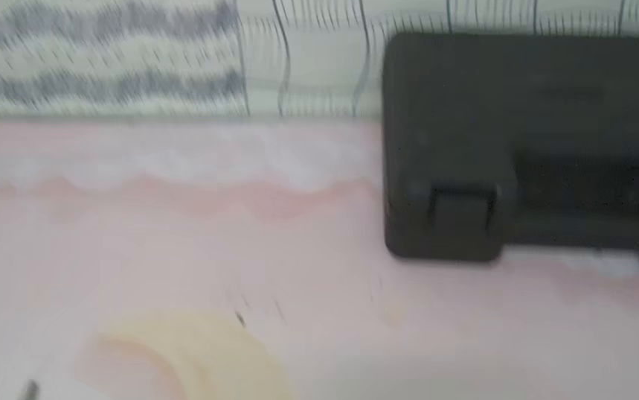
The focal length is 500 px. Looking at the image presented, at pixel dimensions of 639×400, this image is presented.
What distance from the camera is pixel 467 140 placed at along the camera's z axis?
0.29 metres

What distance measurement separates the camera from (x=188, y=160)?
38.2cm

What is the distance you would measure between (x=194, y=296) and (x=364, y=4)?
0.26 m

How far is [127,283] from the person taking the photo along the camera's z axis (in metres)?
0.30

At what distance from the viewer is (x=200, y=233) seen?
0.33 m

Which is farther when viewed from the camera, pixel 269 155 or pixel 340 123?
pixel 340 123

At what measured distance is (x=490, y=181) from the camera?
0.28 meters

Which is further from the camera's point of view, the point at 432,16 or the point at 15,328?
the point at 432,16

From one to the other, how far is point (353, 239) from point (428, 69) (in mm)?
117

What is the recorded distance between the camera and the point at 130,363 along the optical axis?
26.3cm

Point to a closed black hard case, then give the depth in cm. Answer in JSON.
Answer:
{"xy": [579, 147], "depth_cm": 29.7}

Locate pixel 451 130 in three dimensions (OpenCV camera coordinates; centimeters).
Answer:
(7.6, -3.6, 29.8)

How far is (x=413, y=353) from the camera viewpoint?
26.9 cm

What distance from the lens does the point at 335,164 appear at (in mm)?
379

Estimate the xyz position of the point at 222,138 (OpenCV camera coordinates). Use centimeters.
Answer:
(-7.8, -4.4, 40.1)

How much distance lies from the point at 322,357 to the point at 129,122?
0.26 m

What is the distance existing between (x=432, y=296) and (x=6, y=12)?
1.294ft
